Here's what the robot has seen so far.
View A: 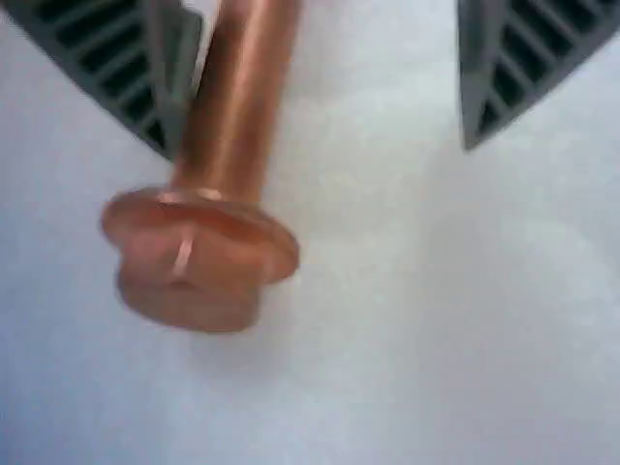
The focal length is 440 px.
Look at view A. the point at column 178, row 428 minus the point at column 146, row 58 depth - 63 mm
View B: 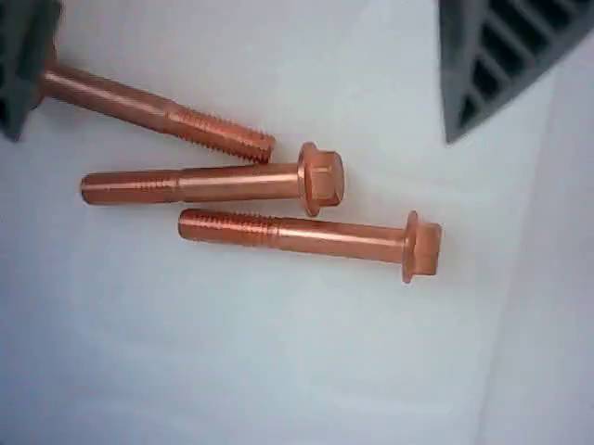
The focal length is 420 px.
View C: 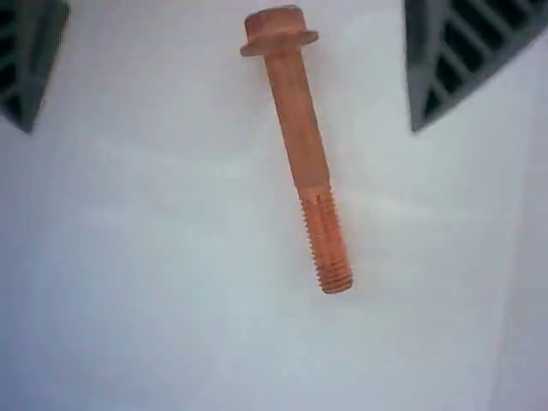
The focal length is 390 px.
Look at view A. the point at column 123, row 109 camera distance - 82 mm
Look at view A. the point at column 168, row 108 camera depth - 89 mm
